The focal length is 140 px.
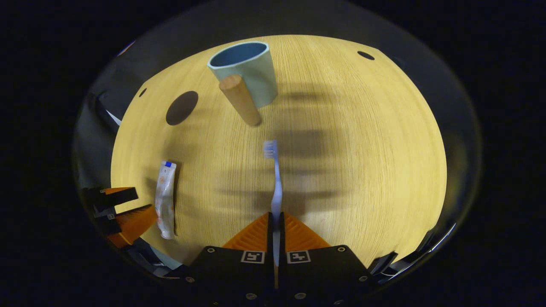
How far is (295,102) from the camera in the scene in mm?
202

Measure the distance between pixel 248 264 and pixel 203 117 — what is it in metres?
0.259

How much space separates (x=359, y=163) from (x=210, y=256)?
0.681ft

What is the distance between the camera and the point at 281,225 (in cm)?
11.8

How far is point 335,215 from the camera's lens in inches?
6.50

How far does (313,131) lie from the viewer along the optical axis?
7.49 inches

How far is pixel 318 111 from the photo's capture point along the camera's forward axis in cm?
19.4

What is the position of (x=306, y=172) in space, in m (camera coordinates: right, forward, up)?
(0.048, 0.181, -0.008)

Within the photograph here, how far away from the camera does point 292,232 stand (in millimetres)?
105

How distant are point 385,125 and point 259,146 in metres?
0.222

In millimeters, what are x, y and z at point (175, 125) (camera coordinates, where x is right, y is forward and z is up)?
(-199, 235, 97)

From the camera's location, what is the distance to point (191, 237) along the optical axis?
7.37 inches

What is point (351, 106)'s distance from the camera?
190mm

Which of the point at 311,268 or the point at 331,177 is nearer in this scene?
the point at 311,268

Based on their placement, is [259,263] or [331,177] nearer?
[259,263]

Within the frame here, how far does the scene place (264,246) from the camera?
0.287ft

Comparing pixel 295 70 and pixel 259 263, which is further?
pixel 295 70

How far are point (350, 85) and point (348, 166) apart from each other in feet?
0.618

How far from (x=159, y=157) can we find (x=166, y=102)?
185mm

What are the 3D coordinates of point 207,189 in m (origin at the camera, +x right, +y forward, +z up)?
(-0.095, 0.196, -0.038)

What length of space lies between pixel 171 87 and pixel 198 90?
6.01 inches
